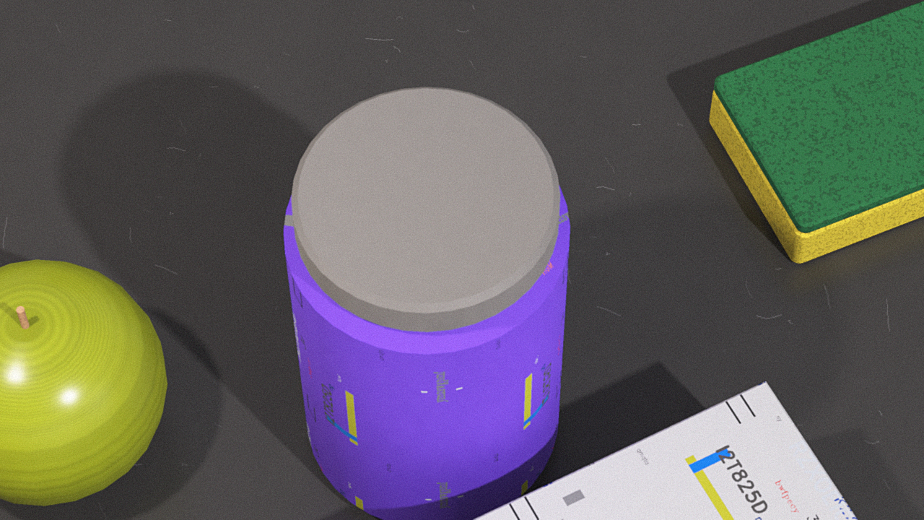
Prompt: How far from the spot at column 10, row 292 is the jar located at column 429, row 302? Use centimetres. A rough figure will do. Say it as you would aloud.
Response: sixteen centimetres

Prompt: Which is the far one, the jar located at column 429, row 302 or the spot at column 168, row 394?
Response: the spot at column 168, row 394

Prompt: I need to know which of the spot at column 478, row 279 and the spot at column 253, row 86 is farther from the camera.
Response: the spot at column 253, row 86

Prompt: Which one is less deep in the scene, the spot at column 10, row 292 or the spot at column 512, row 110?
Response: the spot at column 10, row 292

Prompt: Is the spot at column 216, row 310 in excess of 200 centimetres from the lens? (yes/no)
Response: no

